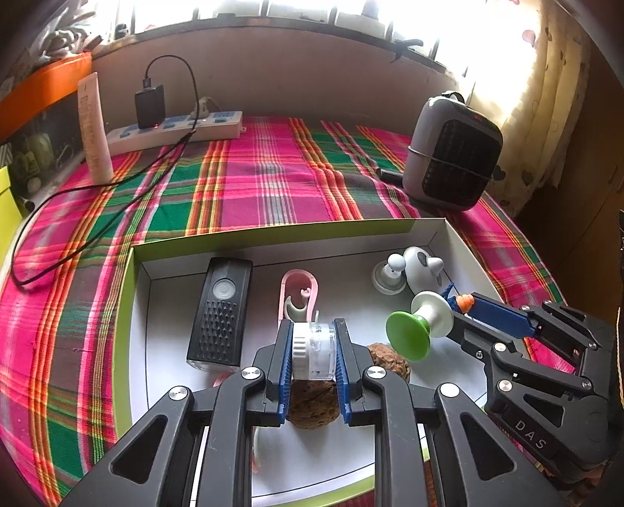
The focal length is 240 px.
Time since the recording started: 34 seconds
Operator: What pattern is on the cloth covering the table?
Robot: It has a multicolored plaid pattern.
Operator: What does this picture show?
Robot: A gripper holds a small clear and white item over a shallow box of assorted objects, with a second gripper beside it, on a table with a colorful cloth.
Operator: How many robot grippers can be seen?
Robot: Two grippers
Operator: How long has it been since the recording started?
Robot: It has been 34 seconds since the recording started.
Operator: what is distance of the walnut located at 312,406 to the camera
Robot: 9 cm
